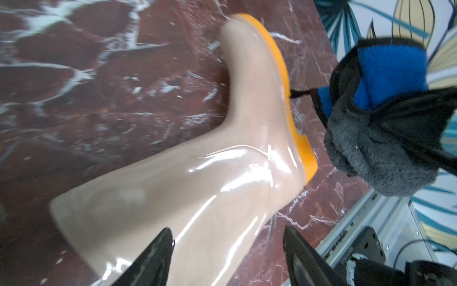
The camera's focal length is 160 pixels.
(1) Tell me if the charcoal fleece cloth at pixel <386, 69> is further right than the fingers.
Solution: Yes.
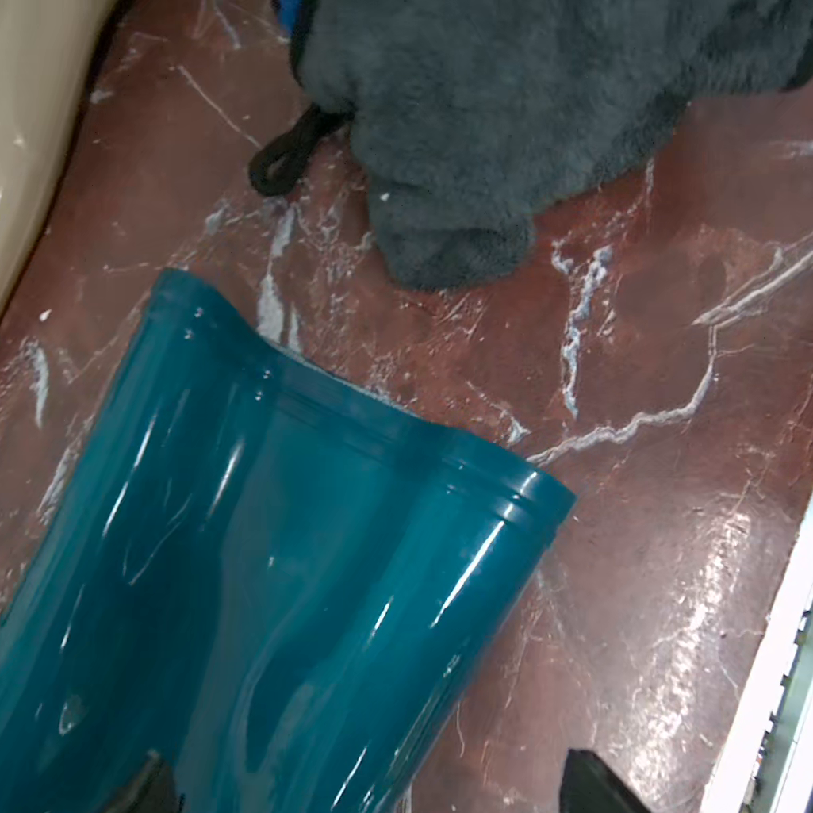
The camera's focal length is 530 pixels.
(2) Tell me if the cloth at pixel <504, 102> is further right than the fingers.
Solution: Yes.
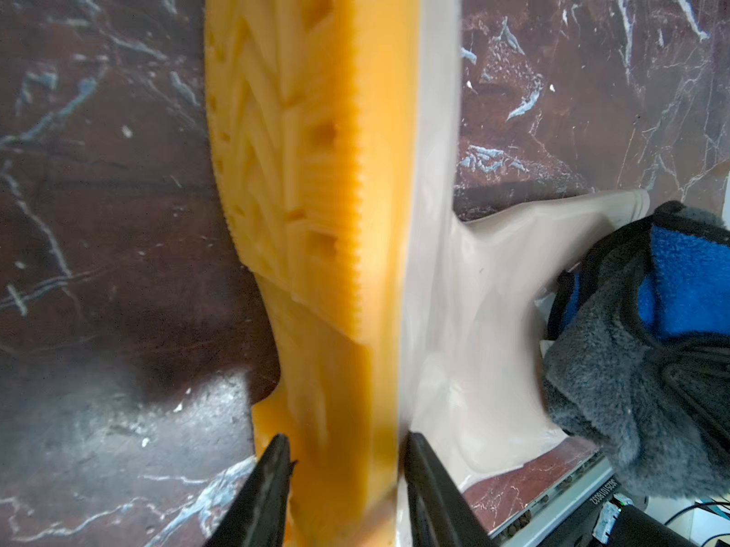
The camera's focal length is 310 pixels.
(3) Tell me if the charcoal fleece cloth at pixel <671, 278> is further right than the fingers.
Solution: Yes.
